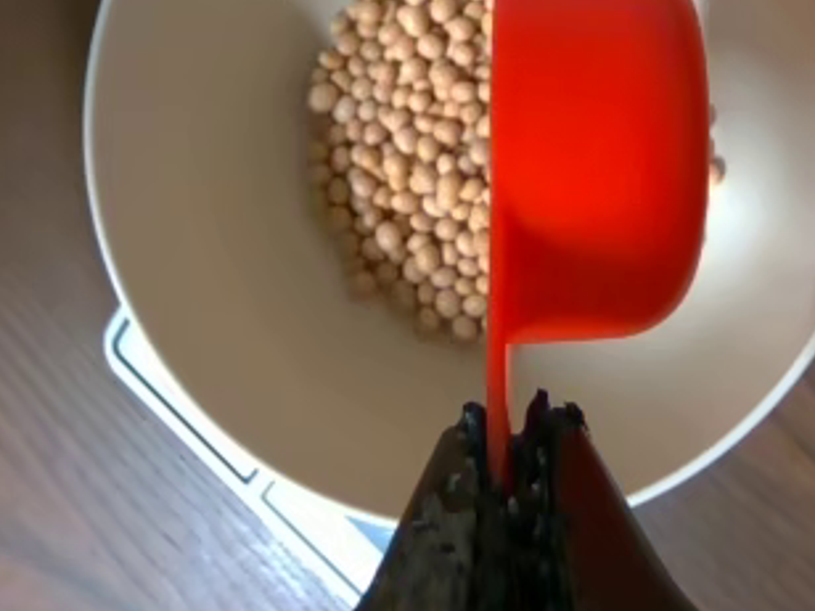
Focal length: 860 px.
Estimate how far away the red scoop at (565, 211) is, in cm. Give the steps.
True size ≈ 2.5 cm
Endpoints: (490, 211), (705, 211)
Apparent size = 705 - 490 = 215 px
Distance from the camera = focal length × true size / apparent size = 860 × 2.5 / 215 = 10.0 cm
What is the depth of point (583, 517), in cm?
6.9
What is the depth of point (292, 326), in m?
0.22
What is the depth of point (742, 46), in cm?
20.2
